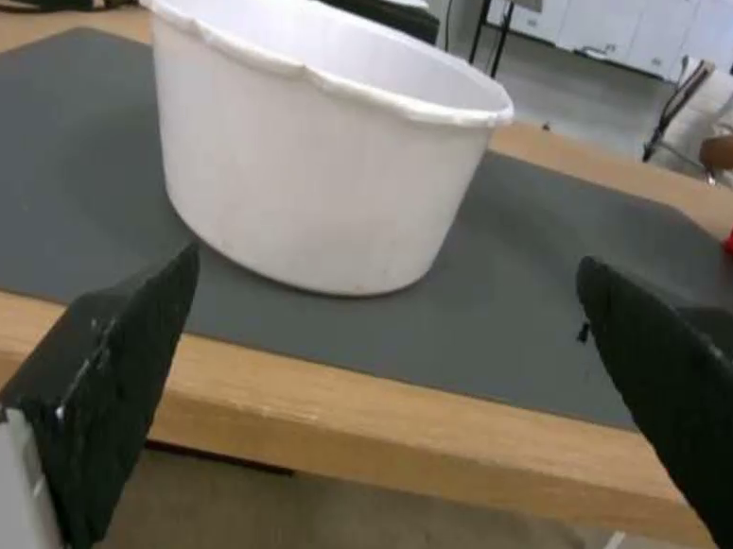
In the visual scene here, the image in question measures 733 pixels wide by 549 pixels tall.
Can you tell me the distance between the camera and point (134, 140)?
0.329 meters

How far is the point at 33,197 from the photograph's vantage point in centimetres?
24.6

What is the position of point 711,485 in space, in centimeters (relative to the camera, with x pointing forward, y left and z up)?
(8.2, -6.1, -2.8)

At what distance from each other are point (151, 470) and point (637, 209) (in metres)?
1.079

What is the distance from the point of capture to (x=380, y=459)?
208 mm

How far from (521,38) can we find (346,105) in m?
2.858

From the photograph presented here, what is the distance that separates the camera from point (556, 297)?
0.340 meters

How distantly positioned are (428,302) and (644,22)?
2.971 metres

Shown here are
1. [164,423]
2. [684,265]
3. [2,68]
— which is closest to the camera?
[164,423]

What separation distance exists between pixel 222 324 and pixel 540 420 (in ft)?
0.540

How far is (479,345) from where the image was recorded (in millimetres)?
268

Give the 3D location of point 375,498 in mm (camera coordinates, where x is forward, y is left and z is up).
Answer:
(1199, -26, -439)

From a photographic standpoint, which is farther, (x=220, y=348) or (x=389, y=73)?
(x=389, y=73)

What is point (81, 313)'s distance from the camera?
0.086 m

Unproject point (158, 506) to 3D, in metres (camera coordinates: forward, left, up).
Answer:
(1.032, 0.477, -0.399)

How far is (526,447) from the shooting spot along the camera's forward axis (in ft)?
0.729

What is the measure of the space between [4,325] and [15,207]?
0.074 meters

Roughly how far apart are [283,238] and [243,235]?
22 mm

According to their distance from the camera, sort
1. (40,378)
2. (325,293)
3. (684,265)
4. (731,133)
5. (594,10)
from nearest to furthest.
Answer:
(40,378) → (325,293) → (684,265) → (731,133) → (594,10)

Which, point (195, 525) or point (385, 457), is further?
point (195, 525)

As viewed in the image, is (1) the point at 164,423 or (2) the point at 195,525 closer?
(1) the point at 164,423

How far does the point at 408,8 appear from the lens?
0.633 m

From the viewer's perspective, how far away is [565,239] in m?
0.433
